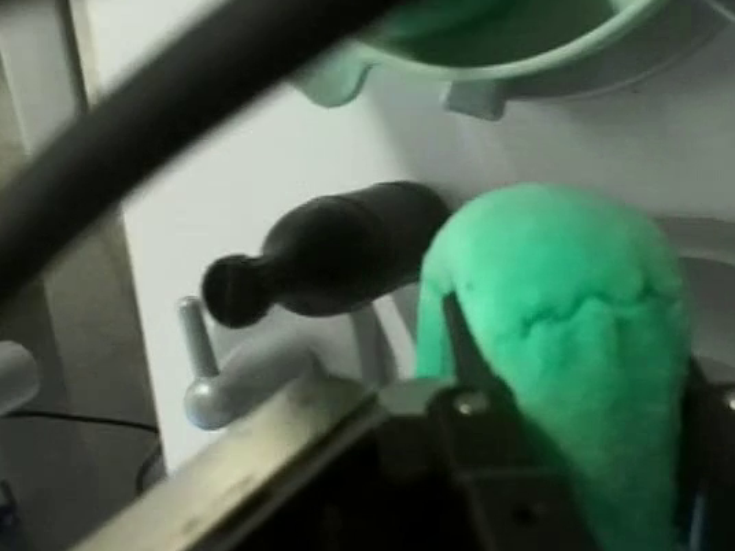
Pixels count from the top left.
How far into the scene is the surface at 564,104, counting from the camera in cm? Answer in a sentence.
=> The surface at 564,104 has a depth from the camera of 30.5 cm.
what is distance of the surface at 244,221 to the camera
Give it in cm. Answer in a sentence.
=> Seen from the camera, the surface at 244,221 lies at a depth of 36.7 cm.
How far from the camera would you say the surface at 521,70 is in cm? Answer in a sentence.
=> By my estimate, the surface at 521,70 is 22.9 cm from the camera.
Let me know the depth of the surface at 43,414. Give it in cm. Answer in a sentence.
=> From where the picture was taken, the surface at 43,414 is about 160.0 cm away.
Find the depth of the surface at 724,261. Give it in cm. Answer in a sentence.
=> The z-distance from the camera to the surface at 724,261 is 28.9 cm.
